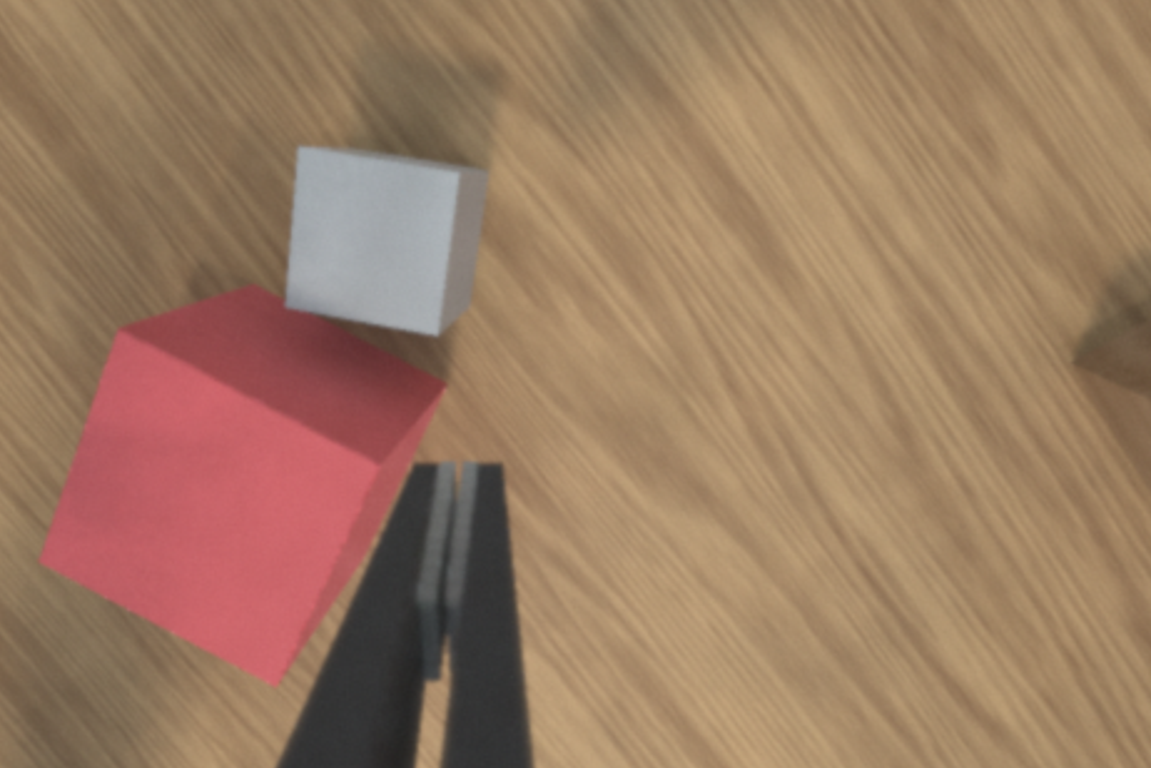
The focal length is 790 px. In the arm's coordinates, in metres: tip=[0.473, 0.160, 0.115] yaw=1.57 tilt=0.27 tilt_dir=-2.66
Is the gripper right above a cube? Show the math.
Cube: at (384, 238)
Where the gripper would land: (532, 355)
Error right in the image ~ -0.026 m
Error up in the image ~ 0.032 m
Image right, in the arm's axes = (cos(yaw), sin(yaw)) = (cos(1.57), sin(1.57)) = (0.001, 1.000)
Image up, in the arm's axes = (-sin(yaw), cos(yaw)) = (-1.000, 0.001)
Move = error right * image right + error up * image up = -0.026 * (0.001, 1.000) + 0.032 * (-1.000, 0.001) = (-0.032, -0.026) m
New position = tip + move = (0.473, 0.160) + (-0.032, -0.026) = (0.441, 0.134) m
Length of the move = sqrt((-0.032)**2 + (-0.026)**2) = 0.041 m
Lined up (within 0.02 m)? 0.041 >= 0.02, so no
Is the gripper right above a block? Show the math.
Block: at (237, 472)
Where the gripper would land: (532, 355)
Error right in the image ~ -0.050 m
Error up in the image ~ -0.011 m
Image right, in the arm's axes = (cos(yaw), sin(yaw)) = (cos(1.57), sin(1.57)) = (0.001, 1.000)
Image up, in the arm's axes = (-sin(yaw), cos(yaw)) = (-1.000, 0.001)
Move = error right * image right + error up * image up = -0.050 * (0.001, 1.000) + (-0.011) * (-1.000, 0.001) = (0.011, -0.050) m
New position = tip + move = (0.473, 0.160) + (0.011, -0.050) = (0.484, 0.110) m
Length of the move = sqrt(0.011**2 + (-0.050)**2) = 0.051 m
Lined up (within 0.02 m)? 0.051 >= 0.02, so no
